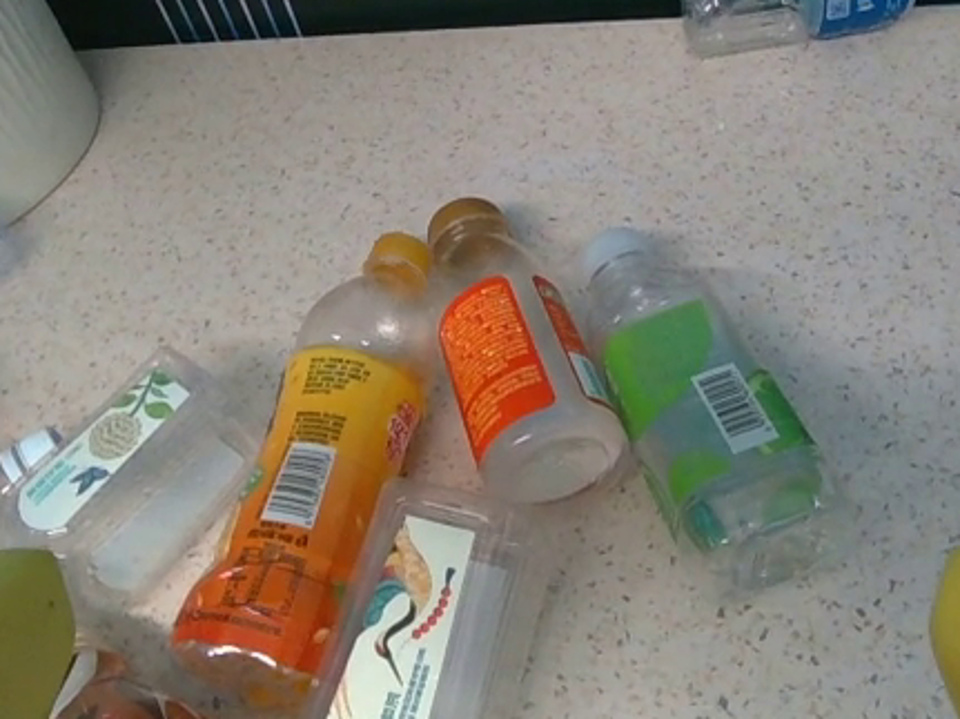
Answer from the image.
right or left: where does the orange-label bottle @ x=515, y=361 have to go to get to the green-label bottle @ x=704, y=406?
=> right
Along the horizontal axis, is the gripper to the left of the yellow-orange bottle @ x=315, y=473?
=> no
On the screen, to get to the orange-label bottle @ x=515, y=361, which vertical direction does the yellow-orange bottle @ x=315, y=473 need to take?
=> up
